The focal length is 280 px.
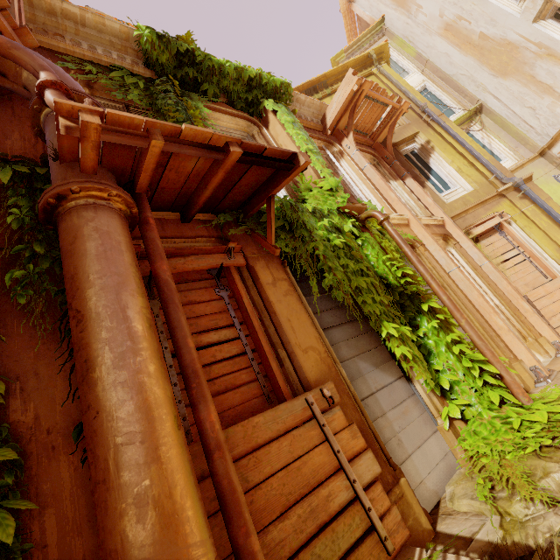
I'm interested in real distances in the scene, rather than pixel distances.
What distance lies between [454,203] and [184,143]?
32.2 feet

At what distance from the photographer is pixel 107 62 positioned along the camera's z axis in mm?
5359

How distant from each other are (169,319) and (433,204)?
9397 millimetres

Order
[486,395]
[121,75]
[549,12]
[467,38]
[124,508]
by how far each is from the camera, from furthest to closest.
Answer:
[467,38]
[549,12]
[121,75]
[486,395]
[124,508]

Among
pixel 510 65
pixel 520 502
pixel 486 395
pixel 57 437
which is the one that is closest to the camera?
pixel 57 437

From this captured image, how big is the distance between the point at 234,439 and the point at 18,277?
7.12 feet

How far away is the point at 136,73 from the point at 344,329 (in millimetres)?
6470

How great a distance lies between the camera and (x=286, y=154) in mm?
3100

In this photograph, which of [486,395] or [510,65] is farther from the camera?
[510,65]

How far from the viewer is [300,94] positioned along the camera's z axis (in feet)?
26.7

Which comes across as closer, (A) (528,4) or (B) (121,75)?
(B) (121,75)

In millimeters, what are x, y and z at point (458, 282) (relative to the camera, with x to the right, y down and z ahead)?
(4311, 53, 6746)

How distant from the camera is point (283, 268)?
4.44m

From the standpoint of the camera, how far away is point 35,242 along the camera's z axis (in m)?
2.30

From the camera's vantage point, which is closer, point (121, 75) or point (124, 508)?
point (124, 508)

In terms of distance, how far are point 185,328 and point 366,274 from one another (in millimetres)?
3391

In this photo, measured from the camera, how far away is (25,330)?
2.11 meters

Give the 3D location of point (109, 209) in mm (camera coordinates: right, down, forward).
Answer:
(-1428, -591, 2350)

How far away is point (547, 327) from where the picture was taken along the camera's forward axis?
7.21 metres

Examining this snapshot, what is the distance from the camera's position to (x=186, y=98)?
233 inches

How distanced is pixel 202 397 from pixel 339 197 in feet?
15.7

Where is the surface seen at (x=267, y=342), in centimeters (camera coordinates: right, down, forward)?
(-15, 75, 336)

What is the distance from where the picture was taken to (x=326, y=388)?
3.26 meters
